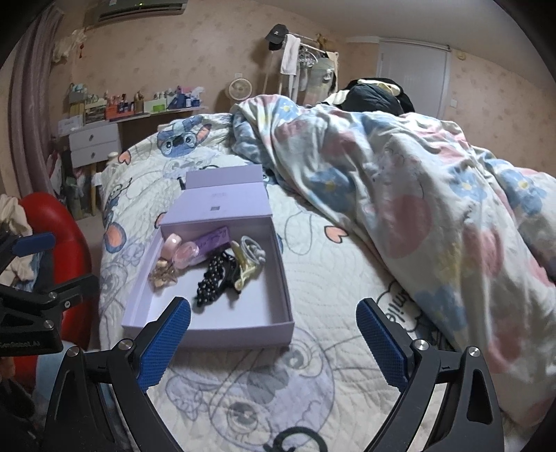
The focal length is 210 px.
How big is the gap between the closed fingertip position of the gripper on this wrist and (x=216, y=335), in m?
0.141

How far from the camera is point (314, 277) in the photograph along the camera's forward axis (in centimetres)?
35.7

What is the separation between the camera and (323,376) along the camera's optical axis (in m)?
0.239

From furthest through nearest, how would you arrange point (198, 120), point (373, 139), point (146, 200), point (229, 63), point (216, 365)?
point (229, 63), point (198, 120), point (146, 200), point (373, 139), point (216, 365)

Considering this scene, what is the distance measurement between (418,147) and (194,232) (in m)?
0.494

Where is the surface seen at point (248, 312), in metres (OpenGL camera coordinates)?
(-0.037, -0.108, -0.297)

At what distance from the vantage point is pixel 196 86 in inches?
58.86

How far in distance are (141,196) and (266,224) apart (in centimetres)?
38.2

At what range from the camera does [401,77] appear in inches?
59.96

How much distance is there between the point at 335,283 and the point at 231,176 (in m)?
0.407

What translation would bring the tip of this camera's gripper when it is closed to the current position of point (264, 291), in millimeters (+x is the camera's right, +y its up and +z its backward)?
(-16, -48, -197)

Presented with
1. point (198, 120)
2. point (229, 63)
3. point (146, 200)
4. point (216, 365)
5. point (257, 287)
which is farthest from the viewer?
point (229, 63)

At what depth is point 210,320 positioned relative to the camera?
28.3cm

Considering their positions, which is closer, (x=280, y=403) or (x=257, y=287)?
(x=280, y=403)

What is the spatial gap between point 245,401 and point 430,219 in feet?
1.267

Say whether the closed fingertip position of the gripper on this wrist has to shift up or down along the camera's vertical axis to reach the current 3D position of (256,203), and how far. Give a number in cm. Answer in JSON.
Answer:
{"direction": "up", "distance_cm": 10.6}

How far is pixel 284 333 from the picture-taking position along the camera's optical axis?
240 millimetres

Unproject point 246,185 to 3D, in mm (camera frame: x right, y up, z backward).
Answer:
(-73, 139, -558)

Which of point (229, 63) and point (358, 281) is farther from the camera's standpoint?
point (229, 63)

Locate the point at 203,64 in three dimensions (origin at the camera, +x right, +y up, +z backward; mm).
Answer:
(-644, 1568, -1394)

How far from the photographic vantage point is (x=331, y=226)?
473mm

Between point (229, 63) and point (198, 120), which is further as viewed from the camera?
point (229, 63)

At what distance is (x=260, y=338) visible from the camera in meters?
0.240

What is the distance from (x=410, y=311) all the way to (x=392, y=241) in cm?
13.4

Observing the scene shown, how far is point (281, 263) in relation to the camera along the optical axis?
0.309m

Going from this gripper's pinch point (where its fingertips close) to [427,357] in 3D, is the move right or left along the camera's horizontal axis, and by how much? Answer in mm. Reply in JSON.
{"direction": "right", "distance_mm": 56}

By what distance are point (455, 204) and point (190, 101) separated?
1.722m
